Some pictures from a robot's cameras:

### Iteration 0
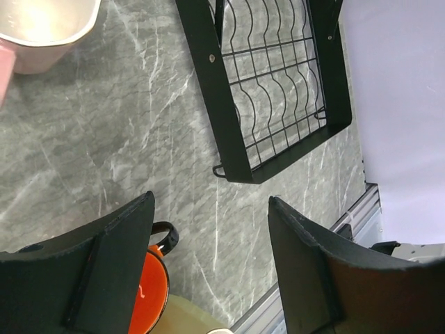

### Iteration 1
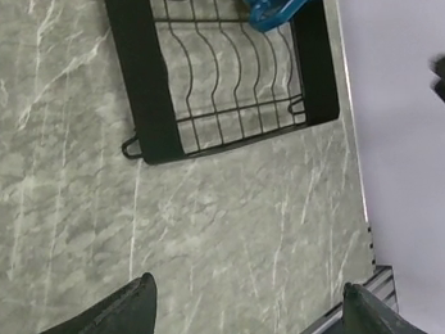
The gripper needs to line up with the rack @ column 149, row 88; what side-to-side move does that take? left 9.2 cm
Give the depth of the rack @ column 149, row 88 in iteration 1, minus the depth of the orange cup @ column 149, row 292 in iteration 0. 15.1 cm
